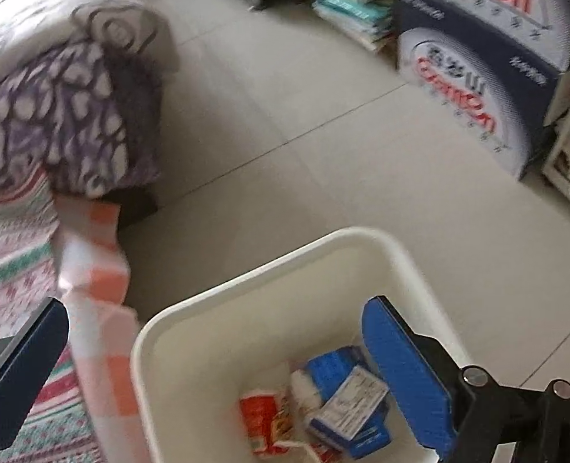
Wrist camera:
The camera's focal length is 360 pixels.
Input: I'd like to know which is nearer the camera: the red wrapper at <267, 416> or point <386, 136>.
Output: the red wrapper at <267, 416>
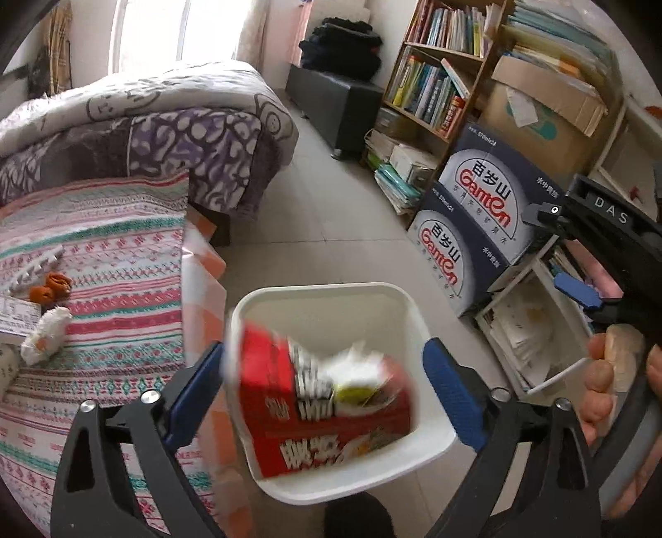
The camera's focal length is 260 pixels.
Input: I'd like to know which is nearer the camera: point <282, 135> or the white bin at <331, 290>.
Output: the white bin at <331, 290>
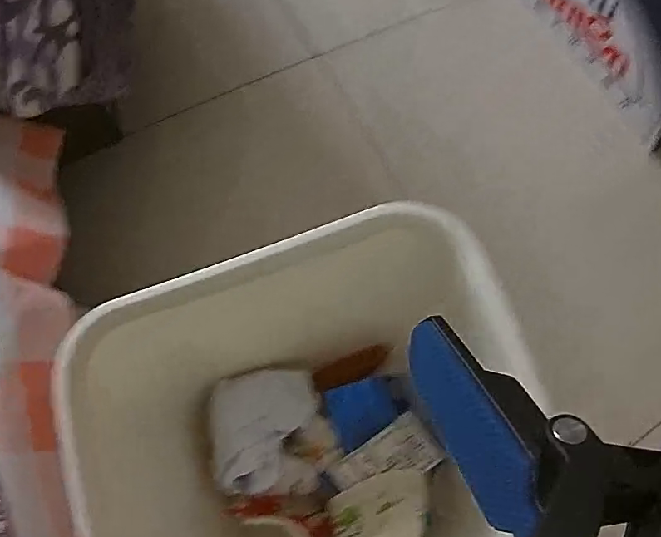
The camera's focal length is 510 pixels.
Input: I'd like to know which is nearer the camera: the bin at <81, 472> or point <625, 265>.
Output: the bin at <81, 472>
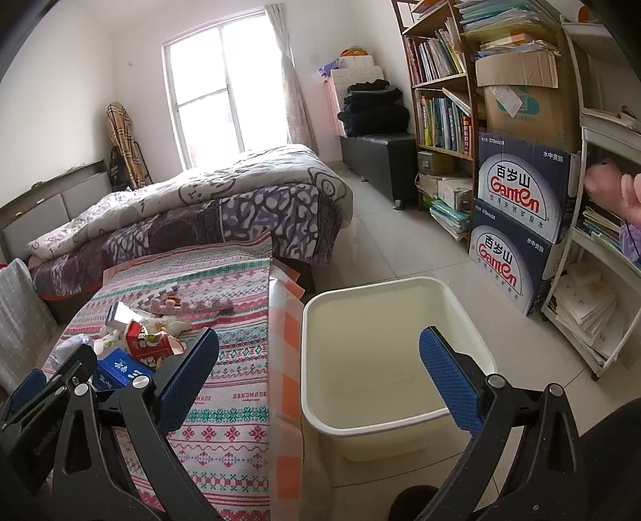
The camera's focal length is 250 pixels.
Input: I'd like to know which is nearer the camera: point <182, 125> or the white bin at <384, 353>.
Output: the white bin at <384, 353>
